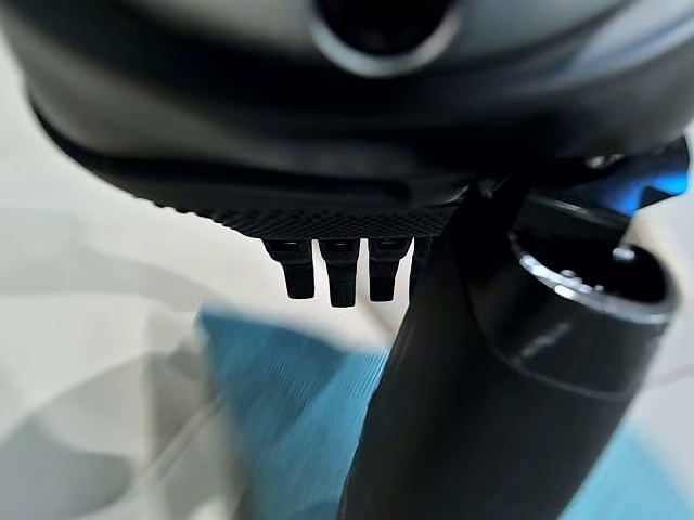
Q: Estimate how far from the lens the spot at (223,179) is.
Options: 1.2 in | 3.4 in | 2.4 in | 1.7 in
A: 2.4 in
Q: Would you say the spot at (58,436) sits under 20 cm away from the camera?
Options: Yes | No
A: Yes
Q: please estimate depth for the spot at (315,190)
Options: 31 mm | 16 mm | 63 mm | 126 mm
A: 63 mm
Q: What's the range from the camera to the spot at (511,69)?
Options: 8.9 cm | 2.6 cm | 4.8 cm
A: 4.8 cm
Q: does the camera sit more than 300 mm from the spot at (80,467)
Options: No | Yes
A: No
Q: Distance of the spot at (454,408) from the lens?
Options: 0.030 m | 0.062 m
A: 0.062 m
